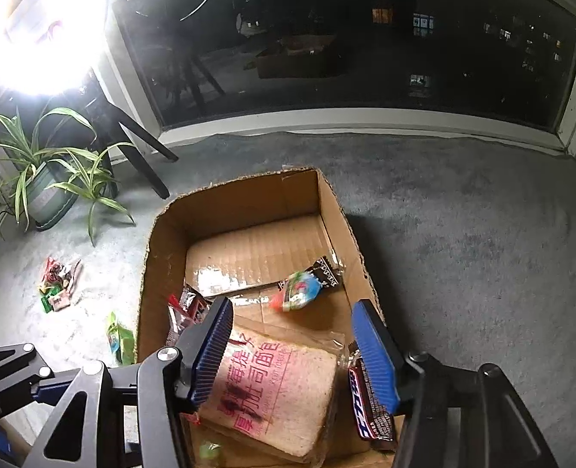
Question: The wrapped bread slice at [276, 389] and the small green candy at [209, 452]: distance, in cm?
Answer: 8.8 cm.

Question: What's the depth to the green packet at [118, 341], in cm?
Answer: 20.8 cm.

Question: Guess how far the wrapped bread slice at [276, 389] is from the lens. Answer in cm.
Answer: 15.2 cm.

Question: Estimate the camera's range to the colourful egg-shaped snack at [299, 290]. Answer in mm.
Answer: 216 mm.

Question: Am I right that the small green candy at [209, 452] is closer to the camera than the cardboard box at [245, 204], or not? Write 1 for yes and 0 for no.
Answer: 1

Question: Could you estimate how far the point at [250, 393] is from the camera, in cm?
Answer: 15.2 cm.

